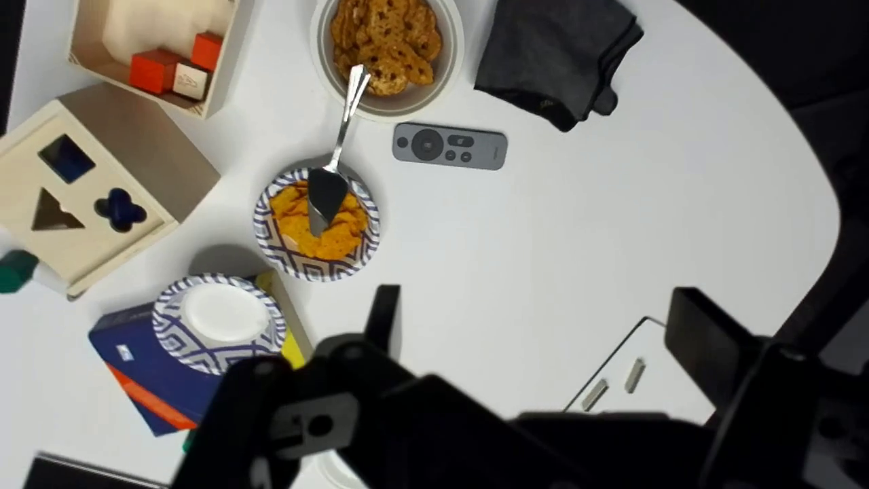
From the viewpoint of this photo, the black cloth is 55.5 cm away.
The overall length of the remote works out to 14.0 cm.
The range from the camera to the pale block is 51.8 cm.
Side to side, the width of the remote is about 4.6 cm.
